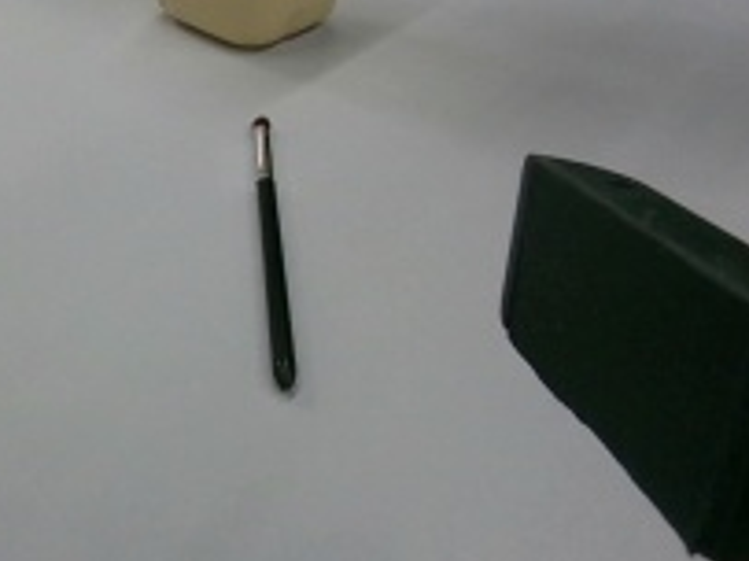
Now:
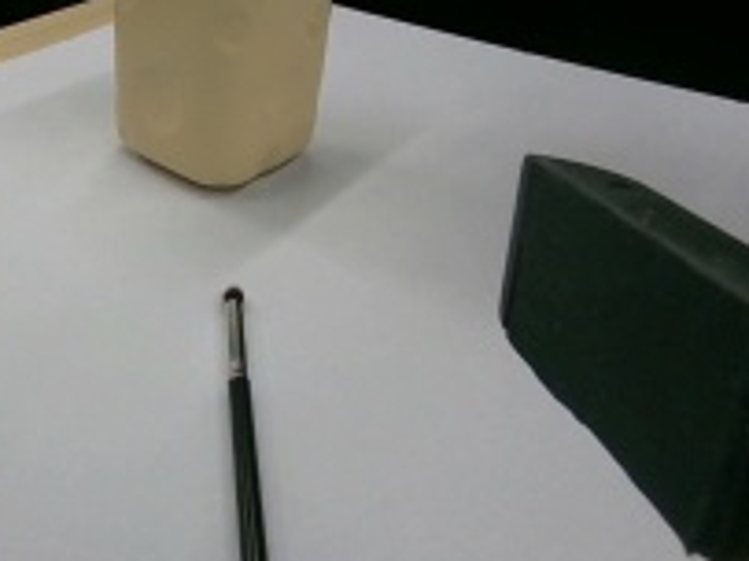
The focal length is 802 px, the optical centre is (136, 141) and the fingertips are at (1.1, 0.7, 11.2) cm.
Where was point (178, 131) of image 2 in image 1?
out of view
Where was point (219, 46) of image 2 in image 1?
out of view
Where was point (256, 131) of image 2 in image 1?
out of view
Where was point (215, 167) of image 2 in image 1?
[246, 27]
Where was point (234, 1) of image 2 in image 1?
out of view
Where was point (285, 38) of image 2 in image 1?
out of view
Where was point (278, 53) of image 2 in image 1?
out of view
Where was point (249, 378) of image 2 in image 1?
[275, 181]
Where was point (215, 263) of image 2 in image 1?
[245, 108]
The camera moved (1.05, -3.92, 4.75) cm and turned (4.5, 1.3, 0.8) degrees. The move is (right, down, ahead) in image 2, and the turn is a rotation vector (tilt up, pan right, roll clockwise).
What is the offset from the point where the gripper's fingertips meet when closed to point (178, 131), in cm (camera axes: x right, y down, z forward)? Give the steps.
In image 1: out of view, so can't triangulate
Depth ≈ 37.2 cm
Right of the camera = (x - centre x) × depth / focal length = (178 - 136) × 37.2 / 802 = 1.9 cm
Down from the camera = (y - centre y) × depth / focal length = (131 - 141) × 37.2 / 802 = -0.5 cm
Offset = (right, down, depth) - fingertips = (1.9, -0.5, 37.2) - (1.1, 0.7, 11.2) = (0.8, -1.2, 26.0) cm
Would the fingertips close on that exact spot? no
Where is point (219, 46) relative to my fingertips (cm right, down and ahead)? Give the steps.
In image 1: out of view, so can't triangulate
Depth ≈ 34.2 cm
Right of the camera = (x - centre x) × depth / focal length = (219 - 136) × 34.2 / 802 = 3.5 cm
Down from the camera = (y - centre y) × depth / focal length = (46 - 141) × 34.2 / 802 = -4.1 cm
Offset = (right, down, depth) - fingertips = (3.5, -4.1, 34.2) - (1.1, 0.7, 11.2) = (2.4, -4.8, 23.0) cm
Would the fingertips close on that exact spot? no
